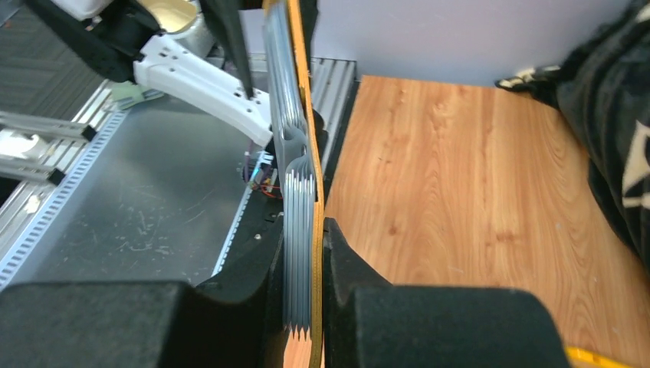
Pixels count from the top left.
Out of the spot at (389,23) and the spot at (178,235), closest to the camera is the spot at (178,235).
For the spot at (113,127) versus the spot at (134,75), closer to the camera is the spot at (134,75).
The distance between the lens and the spot at (543,155) is 56.1 cm.
Looking through the camera, the spot at (496,143) is about 58.3 cm away.
The spot at (345,134) appears at a camera distance of 63.3 cm.
The segment joining the spot at (178,235) and the spot at (345,134) has a length of 34.6 cm.
